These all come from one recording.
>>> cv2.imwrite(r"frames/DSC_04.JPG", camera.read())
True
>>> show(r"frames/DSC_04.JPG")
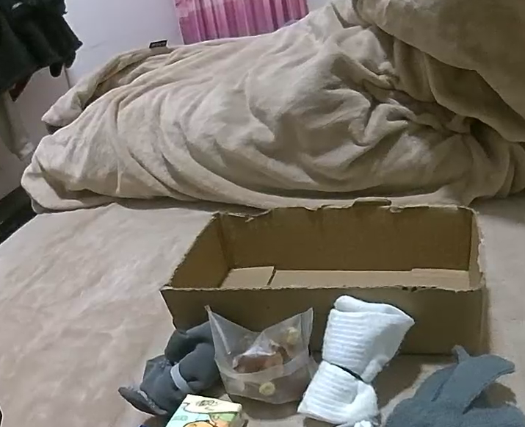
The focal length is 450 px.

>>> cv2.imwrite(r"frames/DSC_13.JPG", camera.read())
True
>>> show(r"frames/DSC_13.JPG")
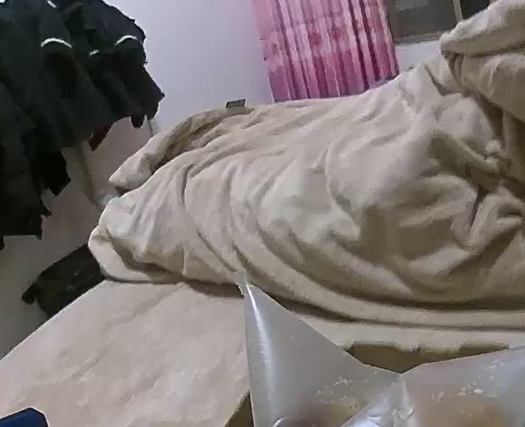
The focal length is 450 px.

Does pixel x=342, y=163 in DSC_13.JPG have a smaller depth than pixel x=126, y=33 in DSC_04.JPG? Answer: yes
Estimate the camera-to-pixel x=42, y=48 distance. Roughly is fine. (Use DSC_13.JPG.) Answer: about 148 cm
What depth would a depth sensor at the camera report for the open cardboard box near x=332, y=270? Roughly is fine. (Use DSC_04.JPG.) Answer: about 44 cm
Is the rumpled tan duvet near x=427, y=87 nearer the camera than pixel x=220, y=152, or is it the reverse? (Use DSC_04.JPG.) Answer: the rumpled tan duvet near x=427, y=87
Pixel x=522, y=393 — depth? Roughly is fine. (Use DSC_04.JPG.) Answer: about 25 cm
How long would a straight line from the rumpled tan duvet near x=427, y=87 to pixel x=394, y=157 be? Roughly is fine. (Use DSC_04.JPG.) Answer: about 10 cm
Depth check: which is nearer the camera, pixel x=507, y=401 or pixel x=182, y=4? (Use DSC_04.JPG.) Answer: pixel x=507, y=401
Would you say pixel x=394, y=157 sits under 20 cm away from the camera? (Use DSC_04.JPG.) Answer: no
